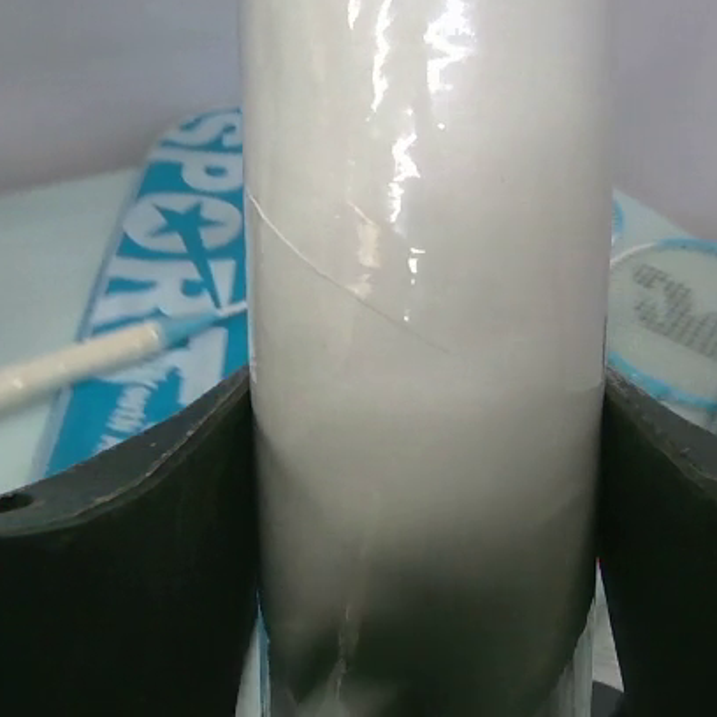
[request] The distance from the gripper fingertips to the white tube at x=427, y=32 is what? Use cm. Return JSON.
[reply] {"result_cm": 8.0}
